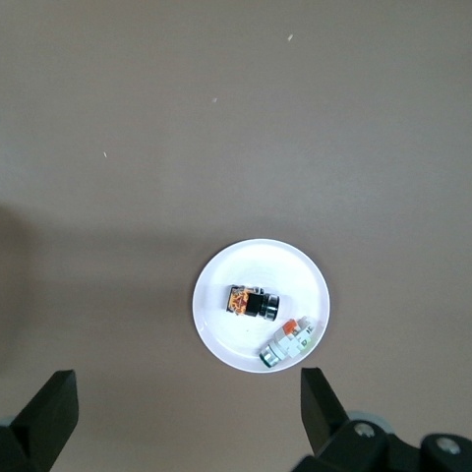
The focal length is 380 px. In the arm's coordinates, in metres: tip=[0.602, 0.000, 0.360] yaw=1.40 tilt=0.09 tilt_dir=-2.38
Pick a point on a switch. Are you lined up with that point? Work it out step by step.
Switch: pixel (253, 304)
Spot straight below the gripper: (222, 263)
Error right in the picture ≈ 0.041 m
Error up in the picture ≈ -0.051 m
Picture right, in the arm's axes = (cos(yaw), sin(yaw)) = (cos(1.40), sin(1.40)) = (0.170, 0.985)
Picture up, in the arm's axes = (-sin(yaw), cos(yaw)) = (-0.985, 0.170)
Move = error right · picture right + error up · picture up = 0.041 · (0.170, 0.985) + (-0.051) · (-0.985, 0.170) = (0.057, 0.032) m
New position = tip + move = (0.602, 0.000) + (0.057, 0.032) = (0.659, 0.032) m
Distance to move = √(0.057² + 0.032²) = 0.065 m
Lined up (within 0.02 m)? 0.065 ≥ 0.02, so no
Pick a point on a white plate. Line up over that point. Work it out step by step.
White plate: pixel (236, 340)
Spot straight below the gripper: (222, 263)
Error right in the picture ≈ 0.018 m
Error up in the picture ≈ -0.110 m
Picture right, in the arm's axes = (cos(yaw), sin(yaw)) = (cos(1.40), sin(1.40)) = (0.170, 0.985)
Picture up, in the arm's axes = (-sin(yaw), cos(yaw)) = (-0.985, 0.170)
Move = error right · picture right + error up · picture up = 0.018 · (0.170, 0.985) + (-0.110) · (-0.985, 0.170) = (0.111, -0.001) m
New position = tip + move = (0.602, 0.000) + (0.111, -0.001) = (0.713, -0.001) m
Distance to move = √(0.111² + (-0.001)²) = 0.111 m
Lined up before the move (within 0.02 m)? 0.111 ≥ 0.02, so no
